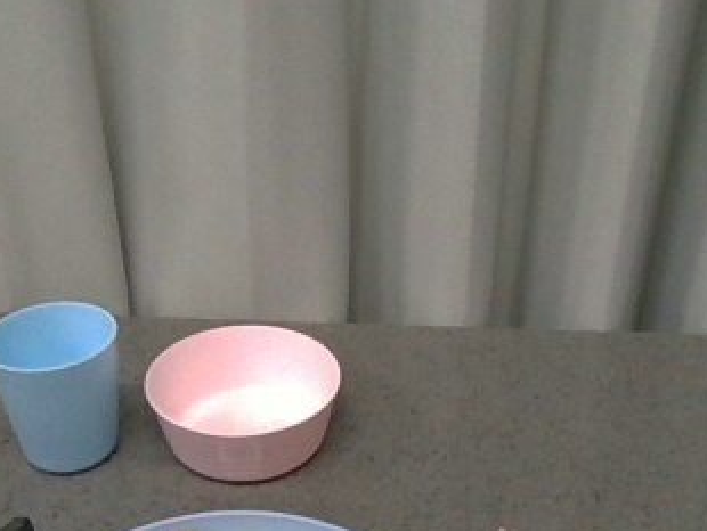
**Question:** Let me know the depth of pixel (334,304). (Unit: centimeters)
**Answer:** 71.5 cm

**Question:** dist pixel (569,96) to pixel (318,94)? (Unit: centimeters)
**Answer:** 17.7 cm

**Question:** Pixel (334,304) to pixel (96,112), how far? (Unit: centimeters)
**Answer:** 22.7 cm

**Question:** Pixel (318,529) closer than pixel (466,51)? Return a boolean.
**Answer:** True

